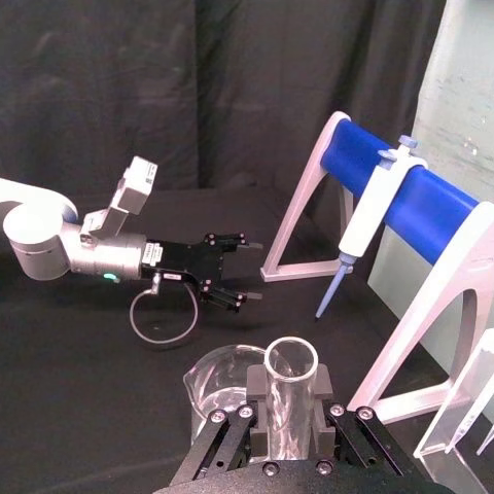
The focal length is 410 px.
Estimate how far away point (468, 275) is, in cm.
35.8
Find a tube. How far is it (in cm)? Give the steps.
Pixel: (290, 357)
Endpoints: (267, 398), (313, 398)
Size in the image = 313 − 267 = 46 px
Actual size ≈ 1.6 cm
Depth = focal length × actual size / size in the image = 410 × 1.6 / 46 = 14.3 cm
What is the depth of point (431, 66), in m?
0.856
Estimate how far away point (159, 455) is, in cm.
40.9
